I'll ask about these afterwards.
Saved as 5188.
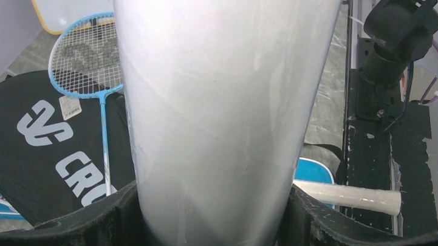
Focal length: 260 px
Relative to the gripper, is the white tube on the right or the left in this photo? Right
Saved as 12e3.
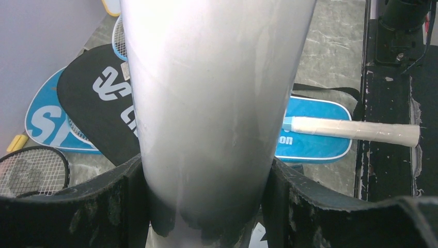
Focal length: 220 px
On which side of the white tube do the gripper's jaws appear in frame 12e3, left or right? Left
